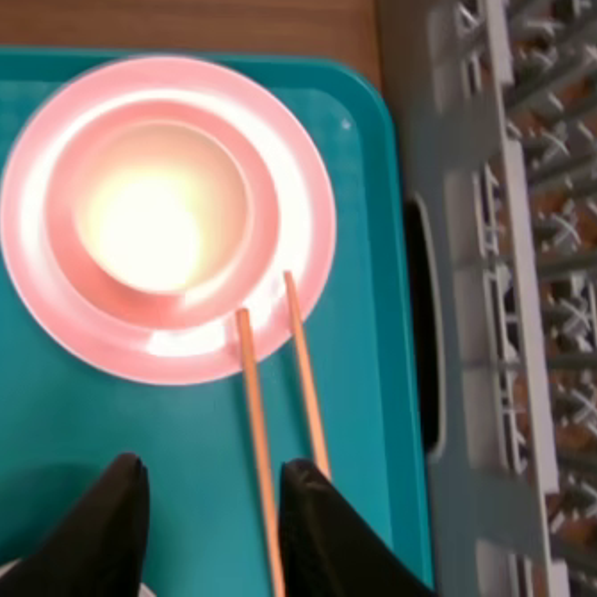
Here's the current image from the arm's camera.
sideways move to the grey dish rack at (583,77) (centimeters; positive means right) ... 24.2
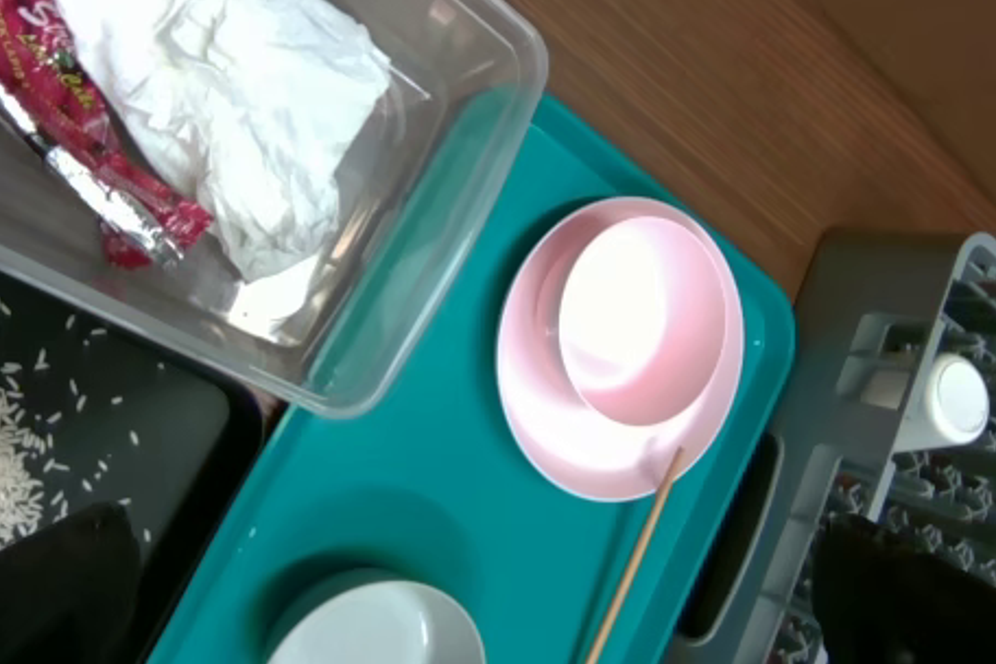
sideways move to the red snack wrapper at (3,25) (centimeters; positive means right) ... -18.4
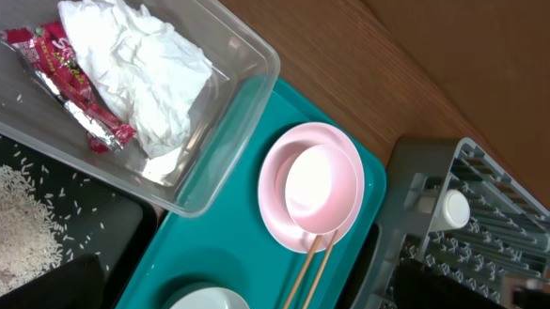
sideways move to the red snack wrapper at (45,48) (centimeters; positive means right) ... -18.4
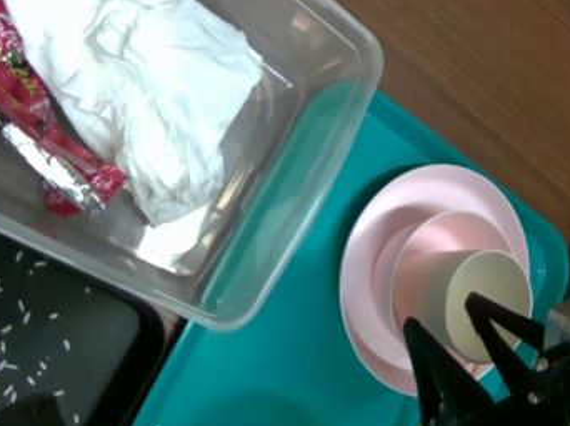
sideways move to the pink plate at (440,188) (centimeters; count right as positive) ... 9.2
